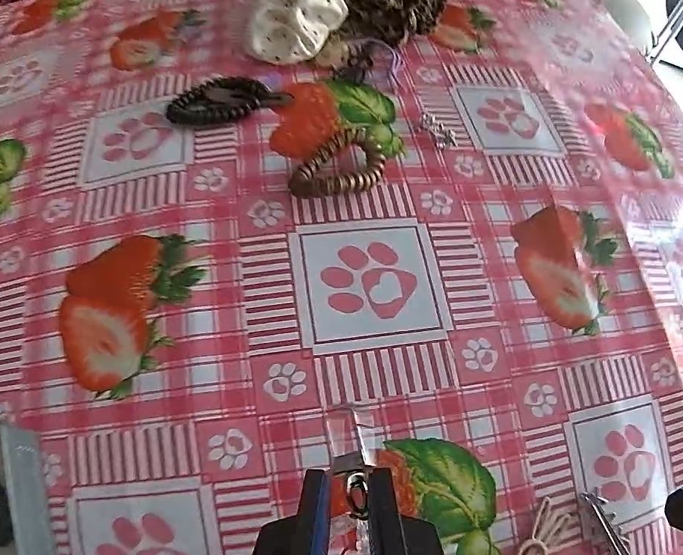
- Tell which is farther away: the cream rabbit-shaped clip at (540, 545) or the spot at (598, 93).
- the spot at (598, 93)
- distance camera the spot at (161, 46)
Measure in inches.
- ~12 in
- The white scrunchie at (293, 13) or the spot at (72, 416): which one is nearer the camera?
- the spot at (72, 416)
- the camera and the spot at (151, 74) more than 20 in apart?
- no
